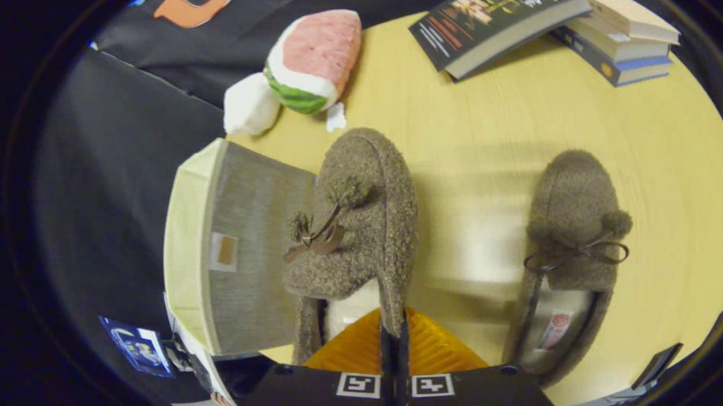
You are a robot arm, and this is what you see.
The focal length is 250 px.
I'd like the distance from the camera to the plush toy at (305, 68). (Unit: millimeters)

316

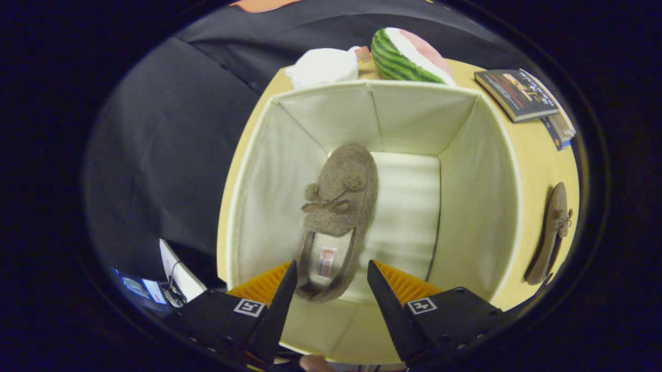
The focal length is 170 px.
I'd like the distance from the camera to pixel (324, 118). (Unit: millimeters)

176

